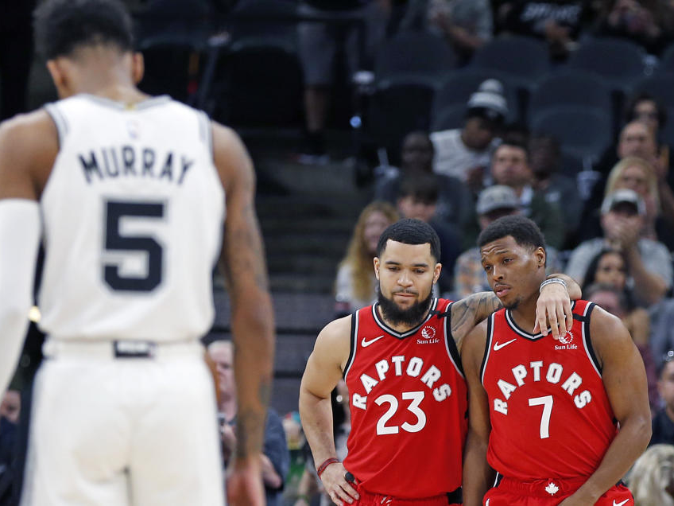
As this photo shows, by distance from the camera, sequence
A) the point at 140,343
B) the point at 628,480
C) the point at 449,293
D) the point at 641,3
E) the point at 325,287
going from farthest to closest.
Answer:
1. the point at 641,3
2. the point at 325,287
3. the point at 449,293
4. the point at 628,480
5. the point at 140,343

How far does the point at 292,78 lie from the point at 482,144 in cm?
290

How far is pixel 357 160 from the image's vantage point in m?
21.1

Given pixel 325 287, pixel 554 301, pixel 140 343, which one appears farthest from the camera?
pixel 325 287

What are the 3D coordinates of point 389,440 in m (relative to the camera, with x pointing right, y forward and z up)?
(0.23, 10.18, -0.81)

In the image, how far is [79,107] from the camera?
6.22m

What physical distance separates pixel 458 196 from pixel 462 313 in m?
8.79

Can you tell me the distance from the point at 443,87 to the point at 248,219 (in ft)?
53.2

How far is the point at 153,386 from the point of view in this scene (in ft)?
19.7

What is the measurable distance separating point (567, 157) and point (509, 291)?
11.6 meters

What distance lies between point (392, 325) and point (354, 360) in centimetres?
24

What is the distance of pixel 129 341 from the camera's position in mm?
6009

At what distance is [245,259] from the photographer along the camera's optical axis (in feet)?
21.2

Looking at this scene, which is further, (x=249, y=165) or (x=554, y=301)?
(x=554, y=301)

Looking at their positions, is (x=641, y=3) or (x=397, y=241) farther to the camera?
(x=641, y=3)

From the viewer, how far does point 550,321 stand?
30.8 feet

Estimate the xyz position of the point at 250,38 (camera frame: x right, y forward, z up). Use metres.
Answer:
(-0.83, 22.65, 2.07)

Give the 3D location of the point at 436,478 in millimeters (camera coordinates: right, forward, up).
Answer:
(427, 10057, -965)

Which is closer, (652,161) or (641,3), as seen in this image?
(652,161)

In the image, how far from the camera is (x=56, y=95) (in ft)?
71.3

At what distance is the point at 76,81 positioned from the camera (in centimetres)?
638

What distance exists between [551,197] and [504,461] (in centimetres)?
919

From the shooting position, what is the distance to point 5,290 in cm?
587
